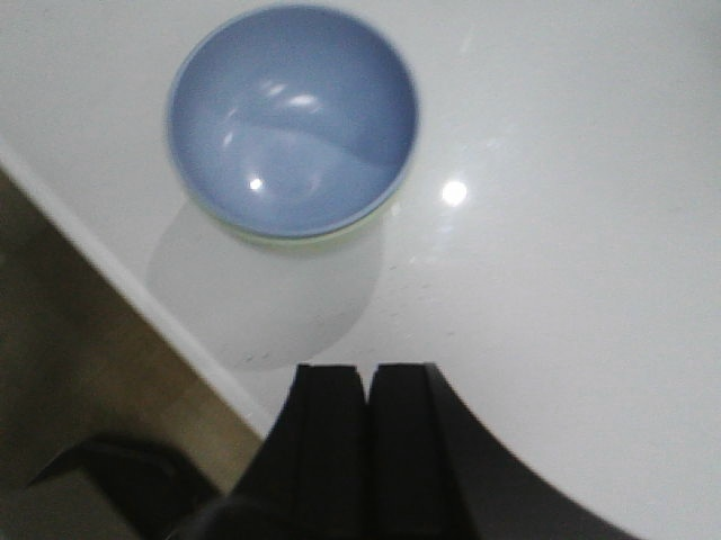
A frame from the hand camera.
Say the depth of the spot at (592, 413).
In this image, the depth of the spot at (592, 413) is roughly 30.8 centimetres.
Say the depth of the spot at (516, 290).
In this image, the depth of the spot at (516, 290) is roughly 33.8 centimetres.
Say the depth of the spot at (36, 306).
In this image, the depth of the spot at (36, 306) is roughly 110.6 centimetres.
Say the depth of the spot at (620, 498).
In this image, the depth of the spot at (620, 498) is roughly 29.0 centimetres.
Say the depth of the spot at (364, 25).
In this image, the depth of the spot at (364, 25) is roughly 31.1 centimetres.
Say the depth of the spot at (314, 272).
In this image, the depth of the spot at (314, 272) is roughly 33.9 centimetres.
